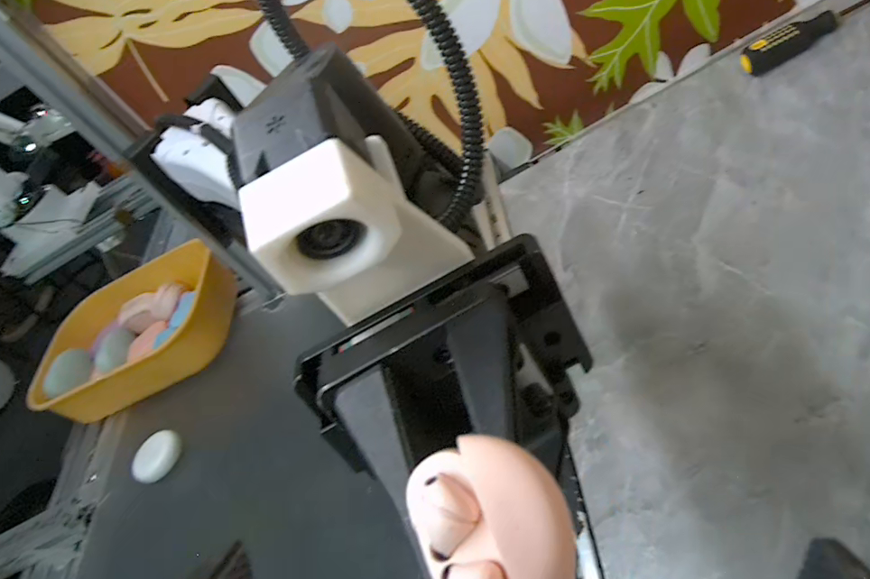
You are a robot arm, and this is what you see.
Find the depth of the yellow bin. Measure in millimeters. Use a full sentence.
From the look of it, the yellow bin is 758 mm from the camera.
What's the overall length of the yellow bin, in millimeters? Use a full sentence.
The length of the yellow bin is about 271 mm.
